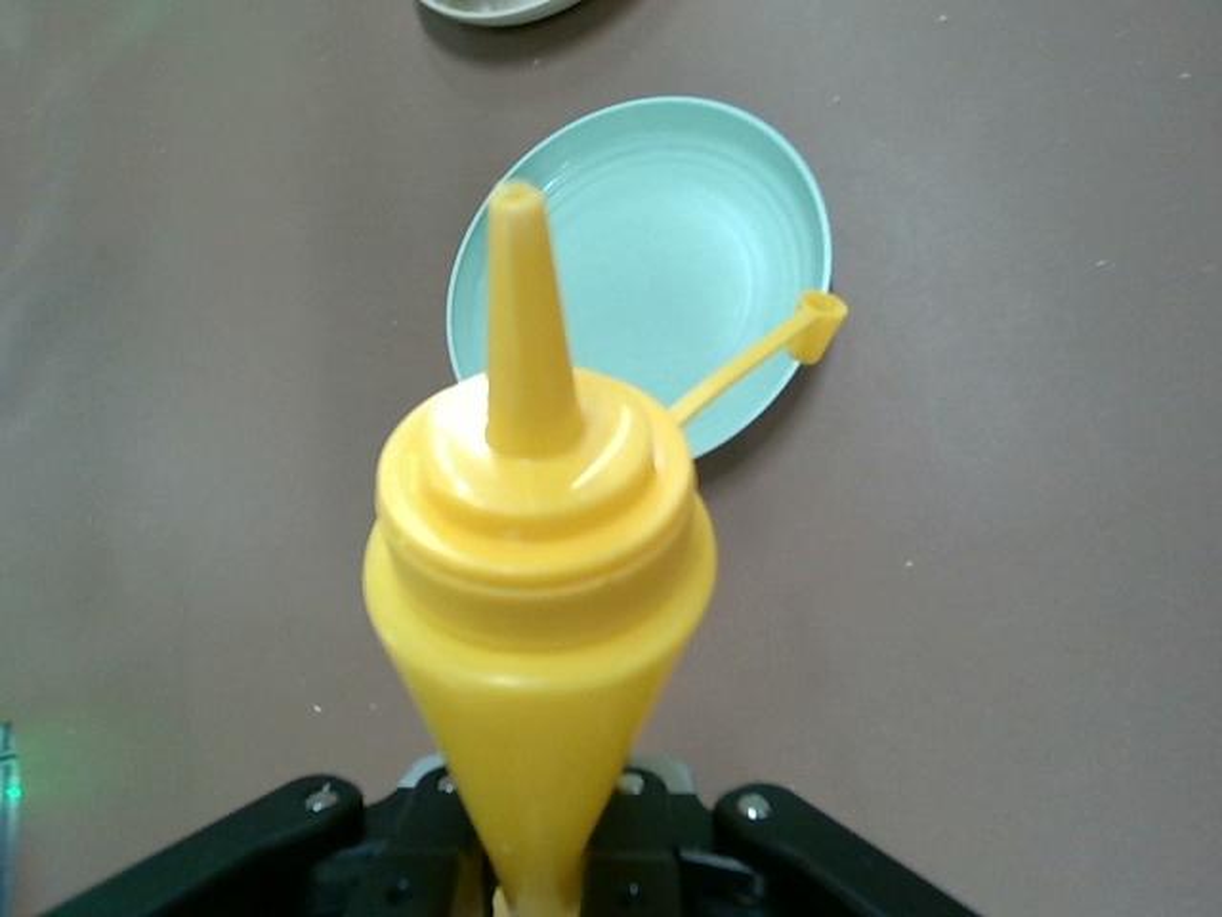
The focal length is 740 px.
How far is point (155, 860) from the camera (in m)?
0.099
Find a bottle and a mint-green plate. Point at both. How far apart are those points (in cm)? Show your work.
Bottle: at (539, 554), depth ≈ 7.9 cm
Mint-green plate: at (650, 249), depth ≈ 38.4 cm
Gap in the image plane ≈ 12.3 cm
Depth gap = 38.4 − 7.9 = 30.5 cm
Total distance = √(gap in the image plane² + depth gap²) = √(12.3² + 30.5²) = 32.9 cm
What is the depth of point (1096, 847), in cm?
26.9
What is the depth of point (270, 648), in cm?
42.3
